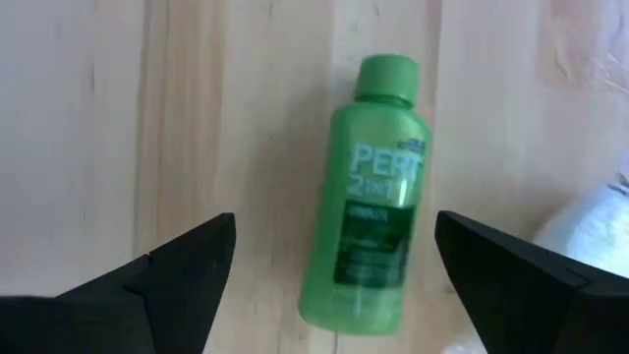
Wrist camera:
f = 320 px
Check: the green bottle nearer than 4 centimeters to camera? no
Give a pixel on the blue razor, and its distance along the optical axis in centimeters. There isn't a blue razor in this view.
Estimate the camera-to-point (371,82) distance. I'd say 11.2 centimeters.
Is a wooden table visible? yes
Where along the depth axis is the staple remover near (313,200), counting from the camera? There isn't a staple remover in this view.
